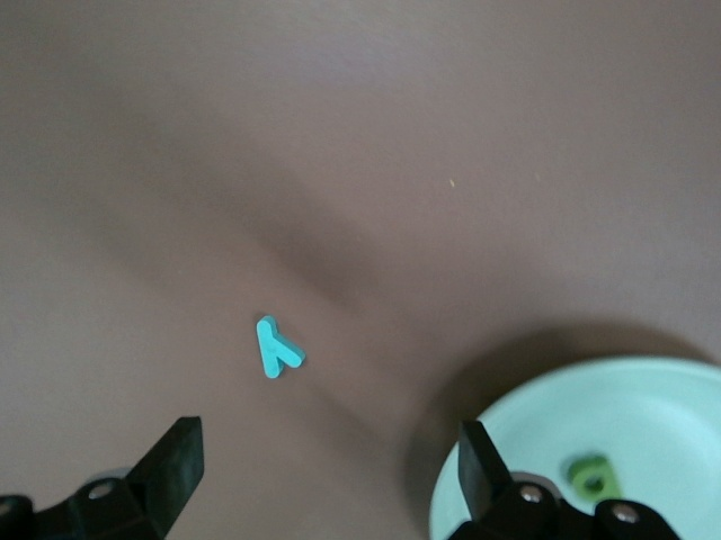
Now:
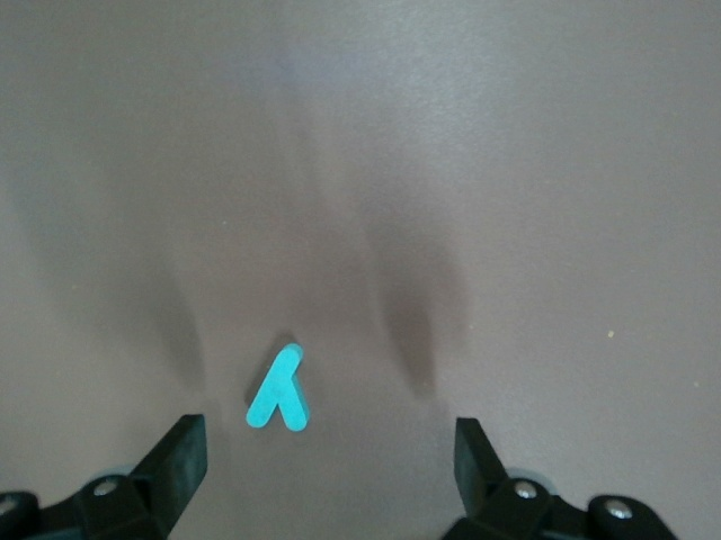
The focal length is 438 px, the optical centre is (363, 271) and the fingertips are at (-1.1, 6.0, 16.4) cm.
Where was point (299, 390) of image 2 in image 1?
[286, 342]
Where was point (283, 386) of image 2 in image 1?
[273, 345]
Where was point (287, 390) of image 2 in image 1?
[278, 346]
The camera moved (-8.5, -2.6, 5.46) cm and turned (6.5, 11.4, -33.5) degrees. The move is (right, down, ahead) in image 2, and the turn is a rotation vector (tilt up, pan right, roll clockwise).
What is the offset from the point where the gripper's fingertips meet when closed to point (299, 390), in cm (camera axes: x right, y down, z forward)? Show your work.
In image 1: (286, 342)
Lens distortion: small
Corrected for the turn = (286, 342) rotated by (-6.5, -11.4, 33.5) degrees = (150, 312)
Disparity in x = 150 - 299 = -149 px
Pixels from centre = 150 - 363 = -213 px
Depth = (focal length * move right - pixels from centre * move ahead) / disparity = (438 * (-8.5) - (-213) * 5.46) / (-149) = (-3723 - (-1162.98)) / (-149) = -2560.02 / (-149) = 17.2 cm
Right of the camera = (x - centre x) * depth / focal length = (299 - 363) * 17.2 / 438 = -2.5 cm
Down from the camera = (y - centre y) * depth / focal length = (390 - 271) * 17.2 / 438 = 4.7 cm
Offset = (right, down, depth) - fingertips = (-2.5, 4.7, 17.2) - (-1.1, 6.0, 16.4) = (-1.4, -1.3, 0.8) cm
Between the fingers? maybe
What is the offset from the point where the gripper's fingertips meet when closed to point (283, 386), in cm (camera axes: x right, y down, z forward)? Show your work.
In image 1: (273, 345)
Lens distortion: small
Corrected for the turn = (273, 345) rotated by (-6.5, -11.4, 33.5) degrees = (135, 307)
Disparity in x = 135 - 283 = -148 px
Pixels from centre = 135 - 363 = -228 px
Depth = (focal length * move right - pixels from centre * move ahead) / disparity = (438 * (-8.5) - (-228) * 5.46) / (-148) = (-3723 - (-1244.88)) / (-148) = -2478.12 / (-148) = 16.7 cm
Right of the camera = (x - centre x) * depth / focal length = (283 - 363) * 16.7 / 438 = -3.1 cm
Down from the camera = (y - centre y) * depth / focal length = (386 - 271) * 16.7 / 438 = 4.4 cm
Offset = (right, down, depth) - fingertips = (-3.1, 4.4, 16.7) - (-1.1, 6.0, 16.4) = (-2.0, -1.6, 0.3) cm
Between the fingers? maybe
